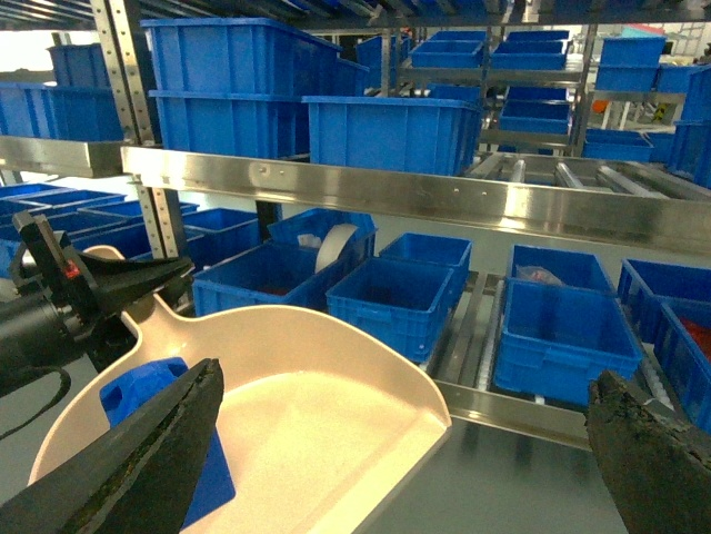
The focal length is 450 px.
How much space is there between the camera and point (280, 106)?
1.057 m

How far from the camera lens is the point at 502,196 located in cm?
89.0

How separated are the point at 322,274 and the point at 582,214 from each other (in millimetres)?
805

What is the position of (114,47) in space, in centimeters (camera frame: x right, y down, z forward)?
(-66.0, -61.3, 117.4)

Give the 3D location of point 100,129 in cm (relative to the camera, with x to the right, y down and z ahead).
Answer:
(-79.1, -44.6, 133.2)

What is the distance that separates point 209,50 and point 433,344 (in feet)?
3.123

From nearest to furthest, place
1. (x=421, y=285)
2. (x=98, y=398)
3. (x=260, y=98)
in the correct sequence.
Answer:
(x=98, y=398) → (x=260, y=98) → (x=421, y=285)

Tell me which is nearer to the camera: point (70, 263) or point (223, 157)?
point (70, 263)

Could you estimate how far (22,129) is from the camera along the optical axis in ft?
4.191

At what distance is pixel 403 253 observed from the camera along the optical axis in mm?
1893

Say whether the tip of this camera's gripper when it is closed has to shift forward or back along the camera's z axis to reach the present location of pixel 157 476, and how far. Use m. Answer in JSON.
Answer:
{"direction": "back", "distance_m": 0.033}

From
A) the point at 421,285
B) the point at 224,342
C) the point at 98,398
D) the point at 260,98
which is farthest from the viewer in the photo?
the point at 421,285

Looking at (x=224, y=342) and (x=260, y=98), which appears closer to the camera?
(x=224, y=342)

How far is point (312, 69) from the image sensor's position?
46.17 inches

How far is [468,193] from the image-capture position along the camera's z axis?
0.907 metres

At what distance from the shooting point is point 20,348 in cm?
28.4

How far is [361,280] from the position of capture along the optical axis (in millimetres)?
1502

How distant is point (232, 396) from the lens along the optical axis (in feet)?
1.067

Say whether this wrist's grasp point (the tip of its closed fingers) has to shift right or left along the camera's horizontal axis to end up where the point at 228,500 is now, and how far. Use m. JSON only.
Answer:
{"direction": "left", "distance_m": 0.088}

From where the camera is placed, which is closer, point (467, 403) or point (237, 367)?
point (237, 367)

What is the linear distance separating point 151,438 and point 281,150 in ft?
3.585

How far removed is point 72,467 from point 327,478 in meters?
0.197

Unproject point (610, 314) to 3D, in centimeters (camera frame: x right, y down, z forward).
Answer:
(74.2, 11.1, 132.5)

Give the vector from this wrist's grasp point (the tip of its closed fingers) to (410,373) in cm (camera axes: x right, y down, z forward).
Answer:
(2.4, 4.4, 20.7)

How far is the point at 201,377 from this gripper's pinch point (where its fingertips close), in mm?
65

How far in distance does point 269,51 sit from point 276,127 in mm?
162

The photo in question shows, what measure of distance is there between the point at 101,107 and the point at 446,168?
1.072m
